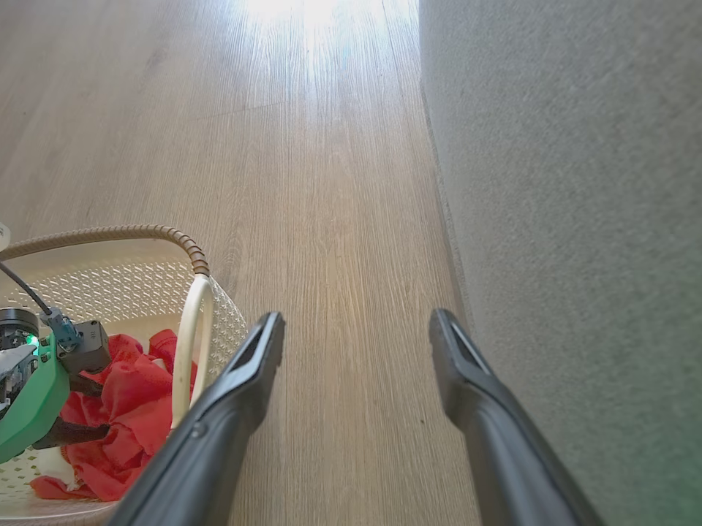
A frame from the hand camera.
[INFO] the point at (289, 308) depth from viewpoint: 17.0 in
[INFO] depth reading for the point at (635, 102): 3.8 in
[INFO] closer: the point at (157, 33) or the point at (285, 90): the point at (285, 90)
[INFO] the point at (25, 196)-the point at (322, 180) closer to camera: the point at (322, 180)
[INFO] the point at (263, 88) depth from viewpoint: 24.6 in
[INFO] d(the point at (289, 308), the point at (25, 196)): 21.8 in
